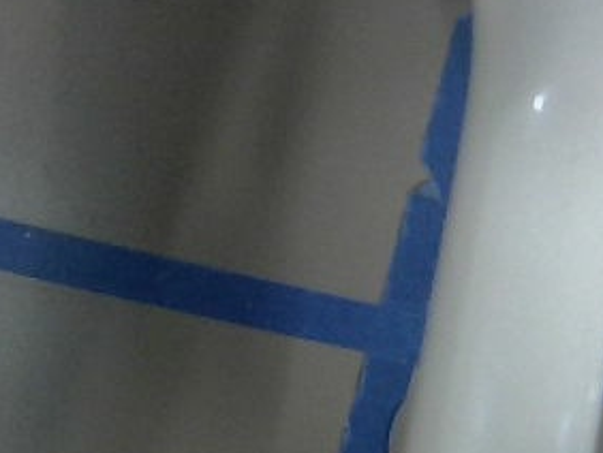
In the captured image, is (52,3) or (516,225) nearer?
(516,225)

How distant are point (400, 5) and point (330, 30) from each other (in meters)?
0.013

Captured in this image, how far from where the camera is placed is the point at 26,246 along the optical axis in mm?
185

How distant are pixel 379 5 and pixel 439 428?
0.084m

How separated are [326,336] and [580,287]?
0.075 m

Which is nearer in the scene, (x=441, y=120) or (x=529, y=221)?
(x=529, y=221)

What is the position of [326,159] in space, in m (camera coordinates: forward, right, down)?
(0.181, 0.004, -0.012)

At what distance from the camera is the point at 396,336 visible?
0.617ft

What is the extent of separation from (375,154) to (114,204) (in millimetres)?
48

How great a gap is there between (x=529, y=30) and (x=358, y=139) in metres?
0.065

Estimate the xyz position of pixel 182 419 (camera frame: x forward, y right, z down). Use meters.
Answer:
(0.192, -0.023, 0.038)

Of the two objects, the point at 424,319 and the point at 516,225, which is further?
the point at 424,319

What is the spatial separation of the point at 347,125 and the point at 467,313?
67 mm

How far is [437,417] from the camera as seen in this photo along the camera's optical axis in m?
0.120

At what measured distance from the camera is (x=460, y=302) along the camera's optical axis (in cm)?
12.1

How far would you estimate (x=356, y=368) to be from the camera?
18.9cm

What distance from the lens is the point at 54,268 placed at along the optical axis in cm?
18.6

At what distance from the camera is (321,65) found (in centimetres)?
17.8

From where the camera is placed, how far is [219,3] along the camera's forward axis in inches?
6.91

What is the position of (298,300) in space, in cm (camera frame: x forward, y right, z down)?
(18.7, -0.1, 1.4)

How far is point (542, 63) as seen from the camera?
0.118 metres
